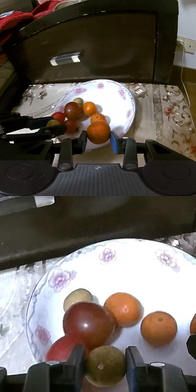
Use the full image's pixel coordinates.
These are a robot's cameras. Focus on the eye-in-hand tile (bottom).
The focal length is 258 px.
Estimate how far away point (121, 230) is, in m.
0.300
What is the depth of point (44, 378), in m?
0.087
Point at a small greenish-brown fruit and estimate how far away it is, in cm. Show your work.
Location: (106, 365)
Opposite edges: (105, 387), (106, 345)
Size in the image = √((106 − 105)² + (387 − 345)²) = 42 px
Actual size ≈ 2.3 cm
Depth = focal length × actual size / size in the image = 258 × 2.3 / 42 = 14.1 cm
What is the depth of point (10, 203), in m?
0.217
